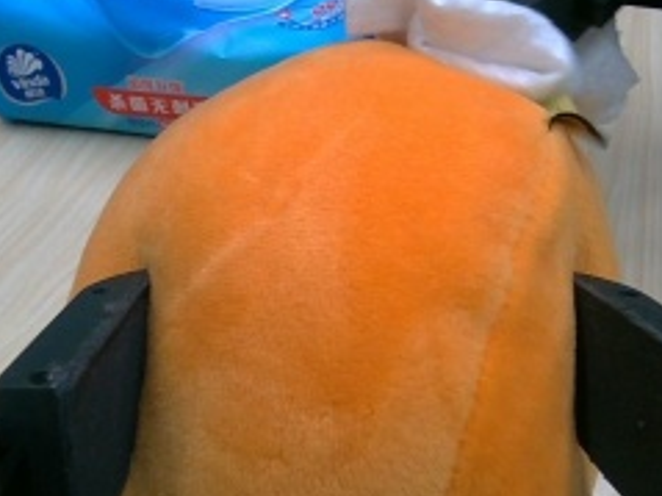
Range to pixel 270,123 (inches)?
3.7 in
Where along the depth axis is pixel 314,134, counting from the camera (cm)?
8.6 cm
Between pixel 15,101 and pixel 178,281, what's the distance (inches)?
9.4 in
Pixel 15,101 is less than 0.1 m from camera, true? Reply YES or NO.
NO
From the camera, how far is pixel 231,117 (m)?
0.093 m
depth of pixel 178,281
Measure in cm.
8.2 cm
